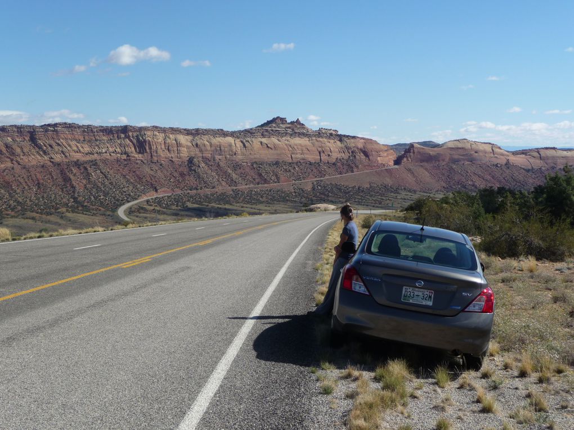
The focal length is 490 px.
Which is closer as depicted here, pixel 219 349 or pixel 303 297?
pixel 219 349

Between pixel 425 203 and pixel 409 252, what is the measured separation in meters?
26.1

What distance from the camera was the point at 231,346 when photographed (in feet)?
18.6

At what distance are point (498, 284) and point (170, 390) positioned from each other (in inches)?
354

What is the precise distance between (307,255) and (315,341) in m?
9.67

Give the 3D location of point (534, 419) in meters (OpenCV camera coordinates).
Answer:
(1.99, 1.64, 3.98)

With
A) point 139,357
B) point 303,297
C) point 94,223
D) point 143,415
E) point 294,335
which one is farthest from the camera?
point 94,223

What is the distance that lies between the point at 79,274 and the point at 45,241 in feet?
30.4

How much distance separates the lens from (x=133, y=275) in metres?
10.2

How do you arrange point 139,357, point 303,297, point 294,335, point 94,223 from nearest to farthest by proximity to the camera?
point 139,357 < point 294,335 < point 303,297 < point 94,223

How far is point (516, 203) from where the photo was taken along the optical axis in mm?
39938

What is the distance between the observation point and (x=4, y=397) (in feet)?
13.1

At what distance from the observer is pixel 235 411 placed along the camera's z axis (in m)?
3.97

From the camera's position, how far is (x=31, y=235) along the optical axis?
21406 millimetres

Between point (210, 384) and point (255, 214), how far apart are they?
6526cm

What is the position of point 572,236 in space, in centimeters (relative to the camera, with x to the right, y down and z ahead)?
(1003, 77, 1736)

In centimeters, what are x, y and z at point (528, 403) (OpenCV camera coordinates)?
(212, 166, 434)

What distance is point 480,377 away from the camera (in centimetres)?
516

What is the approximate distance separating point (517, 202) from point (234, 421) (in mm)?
41146

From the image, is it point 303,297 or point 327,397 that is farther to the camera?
point 303,297

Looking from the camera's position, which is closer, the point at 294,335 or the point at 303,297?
the point at 294,335

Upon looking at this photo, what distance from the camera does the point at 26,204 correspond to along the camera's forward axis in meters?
68.2

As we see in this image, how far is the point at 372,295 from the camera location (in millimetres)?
5367
